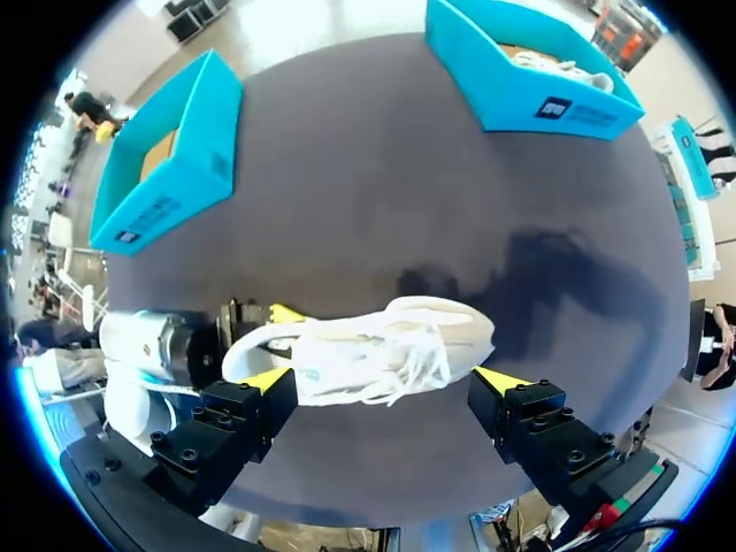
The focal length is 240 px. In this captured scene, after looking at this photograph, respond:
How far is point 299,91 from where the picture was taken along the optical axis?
0.319 m

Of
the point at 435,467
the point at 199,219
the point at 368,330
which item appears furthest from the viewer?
the point at 199,219

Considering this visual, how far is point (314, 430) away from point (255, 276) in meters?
0.237

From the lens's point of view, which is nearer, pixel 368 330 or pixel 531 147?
pixel 368 330

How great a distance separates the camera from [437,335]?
0.207 metres

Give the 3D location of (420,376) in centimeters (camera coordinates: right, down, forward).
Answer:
(3.3, 8.6, 20.8)

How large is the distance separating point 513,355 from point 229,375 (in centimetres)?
33.6

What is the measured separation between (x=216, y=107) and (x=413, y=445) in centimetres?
61.3

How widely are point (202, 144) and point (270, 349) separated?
0.995 ft

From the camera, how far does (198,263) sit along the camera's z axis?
316mm

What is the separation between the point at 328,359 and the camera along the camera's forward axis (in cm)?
20.3

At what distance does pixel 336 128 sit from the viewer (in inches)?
12.21

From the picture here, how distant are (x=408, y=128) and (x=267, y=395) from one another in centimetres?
36.1

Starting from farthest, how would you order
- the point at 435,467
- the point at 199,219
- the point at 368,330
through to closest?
the point at 199,219 → the point at 435,467 → the point at 368,330

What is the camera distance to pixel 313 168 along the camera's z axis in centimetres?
30.9

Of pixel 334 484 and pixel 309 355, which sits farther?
pixel 334 484

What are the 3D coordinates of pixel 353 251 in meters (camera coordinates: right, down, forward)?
(-0.038, -0.039, 0.301)

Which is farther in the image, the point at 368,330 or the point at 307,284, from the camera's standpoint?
the point at 307,284

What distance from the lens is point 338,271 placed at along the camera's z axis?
30.1cm

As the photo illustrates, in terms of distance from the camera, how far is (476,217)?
0.294m

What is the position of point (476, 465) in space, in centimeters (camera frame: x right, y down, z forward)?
(14.3, 28.3, 27.6)

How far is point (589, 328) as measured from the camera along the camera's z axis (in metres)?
0.276

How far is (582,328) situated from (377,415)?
33.3 centimetres
